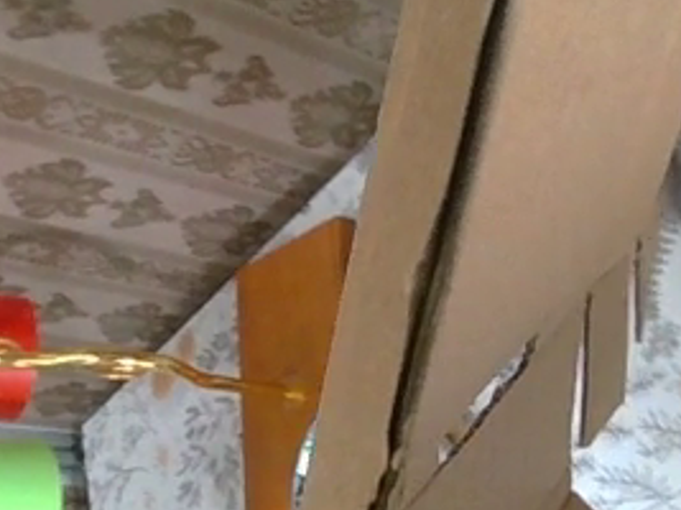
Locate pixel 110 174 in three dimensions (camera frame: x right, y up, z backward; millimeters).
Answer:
(-156, 54, -674)

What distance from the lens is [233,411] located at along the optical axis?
0.744 metres

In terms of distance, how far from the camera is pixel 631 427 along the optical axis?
0.479m

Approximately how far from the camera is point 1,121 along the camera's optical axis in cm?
61.0

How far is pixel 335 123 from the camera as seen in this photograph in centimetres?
67.9

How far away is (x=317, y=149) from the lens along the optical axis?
69.9 centimetres

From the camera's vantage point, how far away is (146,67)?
23.59 inches

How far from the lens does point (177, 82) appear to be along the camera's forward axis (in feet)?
2.017

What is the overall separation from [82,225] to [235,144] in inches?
5.20

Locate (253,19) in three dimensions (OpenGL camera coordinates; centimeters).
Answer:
(-5.1, 13.8, -58.6)

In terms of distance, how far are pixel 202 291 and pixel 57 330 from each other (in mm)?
125

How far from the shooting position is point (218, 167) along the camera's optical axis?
2.274ft

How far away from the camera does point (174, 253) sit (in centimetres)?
77.0

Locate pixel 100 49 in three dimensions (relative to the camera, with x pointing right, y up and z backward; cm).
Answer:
(-14.0, 11.9, -57.9)
